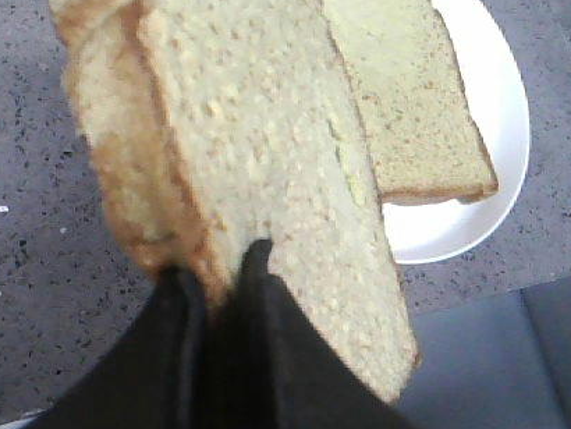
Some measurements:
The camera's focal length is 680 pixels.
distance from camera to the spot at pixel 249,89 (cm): 13.4
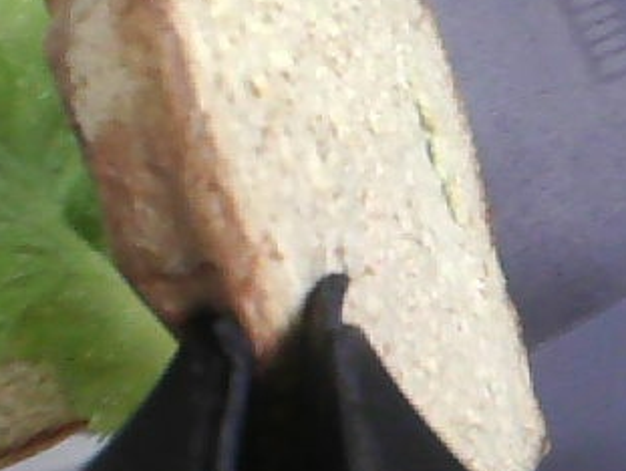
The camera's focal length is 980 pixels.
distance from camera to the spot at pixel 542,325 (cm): 50.0
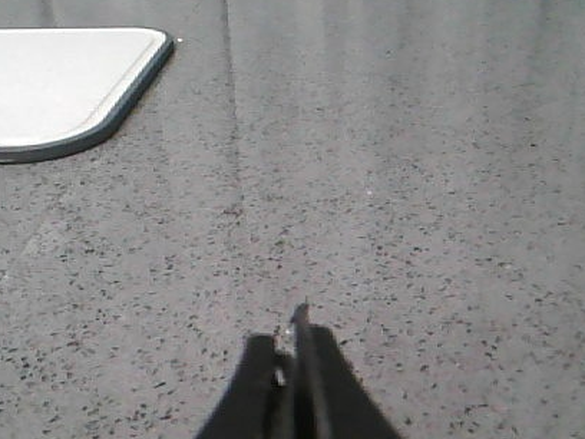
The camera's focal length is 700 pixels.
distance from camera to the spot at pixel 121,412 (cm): 21.6
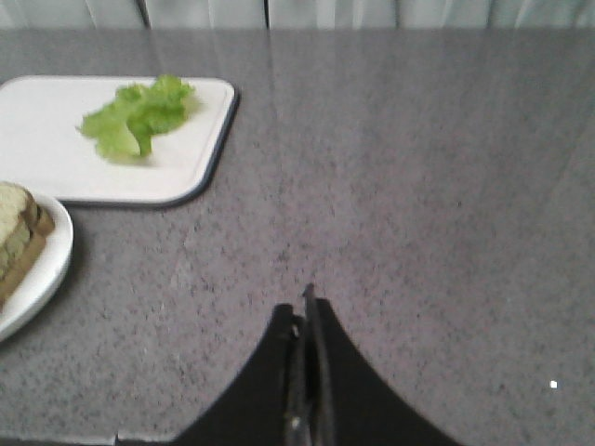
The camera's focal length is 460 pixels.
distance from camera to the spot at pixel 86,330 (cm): 32.6
